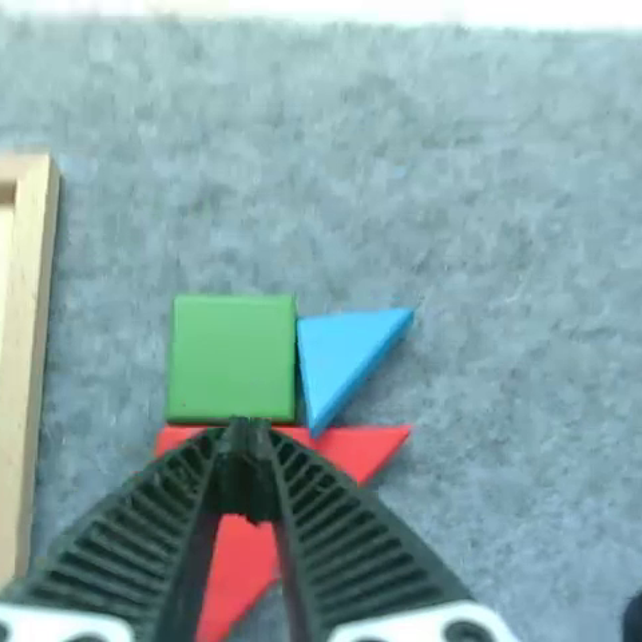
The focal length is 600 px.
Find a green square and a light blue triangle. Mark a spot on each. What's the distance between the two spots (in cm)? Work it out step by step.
Green square: pixel (232, 341), depth ≈ 16.7 cm
Light blue triangle: pixel (344, 347), depth ≈ 16.4 cm
Gap in the image plane ≈ 3.1 cm
Depth gap = 16.7 − 16.4 = 0.3 cm
Total distance = √(gap in the image plane² + depth gap²) = √(3.1² + 0.3²) = 3.1 cm
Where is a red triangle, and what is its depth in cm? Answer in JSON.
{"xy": [242, 571], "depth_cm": 15.3}
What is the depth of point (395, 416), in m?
0.171
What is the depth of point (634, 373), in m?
0.173
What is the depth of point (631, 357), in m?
0.174
